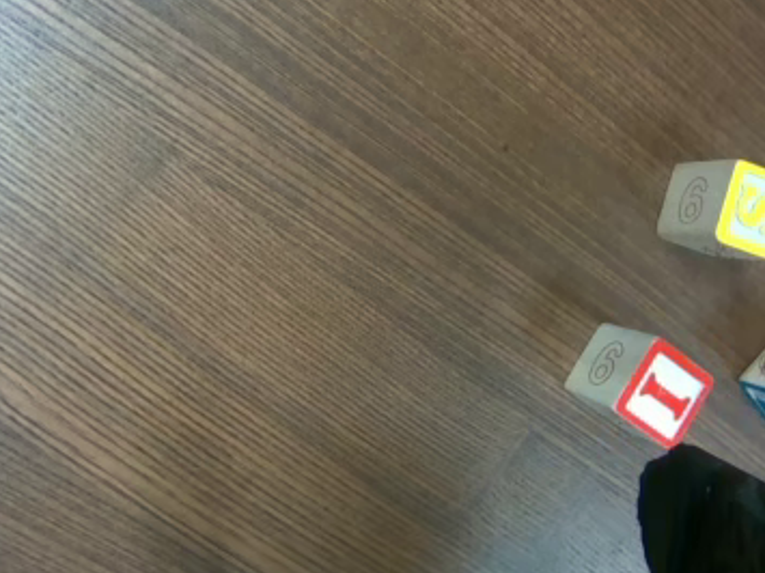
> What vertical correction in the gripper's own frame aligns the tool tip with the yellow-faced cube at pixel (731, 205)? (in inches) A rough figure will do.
1 inch down.
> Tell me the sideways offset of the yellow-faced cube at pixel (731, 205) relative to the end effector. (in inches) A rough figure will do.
6 inches to the right.
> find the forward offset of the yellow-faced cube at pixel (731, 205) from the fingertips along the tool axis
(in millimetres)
150 millimetres.
